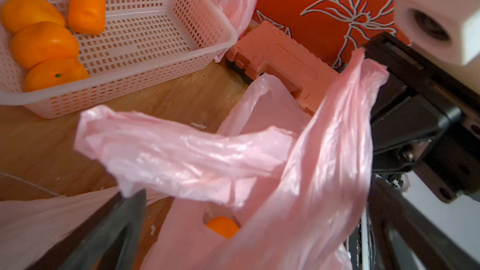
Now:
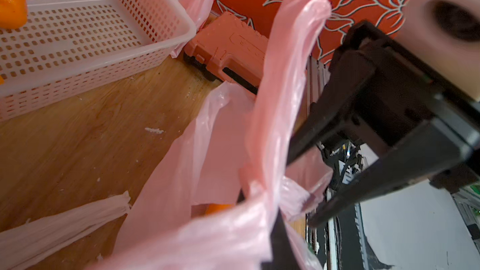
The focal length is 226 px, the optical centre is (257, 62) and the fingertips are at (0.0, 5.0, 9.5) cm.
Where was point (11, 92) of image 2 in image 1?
[95, 84]
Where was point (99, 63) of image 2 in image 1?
[157, 64]
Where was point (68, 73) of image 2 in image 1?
[134, 71]
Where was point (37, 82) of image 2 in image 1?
[112, 77]
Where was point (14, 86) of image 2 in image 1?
[97, 80]
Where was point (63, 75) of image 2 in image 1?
[130, 72]
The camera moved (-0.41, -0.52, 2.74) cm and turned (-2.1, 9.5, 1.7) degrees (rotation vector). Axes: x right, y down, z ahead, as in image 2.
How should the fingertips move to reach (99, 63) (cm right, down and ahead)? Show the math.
Same point in image 1: (157, 64)
Lens distortion: small
Corrected for the turn = (157, 64) rotated by (2.1, -9.5, -1.7) degrees = (108, 59)
Shift in x = 108 − 99 = 9 px, too small to triangulate
Estimated depth ≈ 27.6 cm
Right of the camera = (x − centre x) × depth / focal length = (99 − 257) × 27.6 / 226 = -19.3 cm
Down from the camera = (y − centre y) × depth / focal length = (63 − 62) × 27.6 / 226 = 0.1 cm
From the fingertips = (right, down, depth) − fingertips = (-19.3, 0.1, 27.6) − (0.0, 5.0, 9.5) = (-19.3, -4.9, 18.1) cm
Between the fingers? no
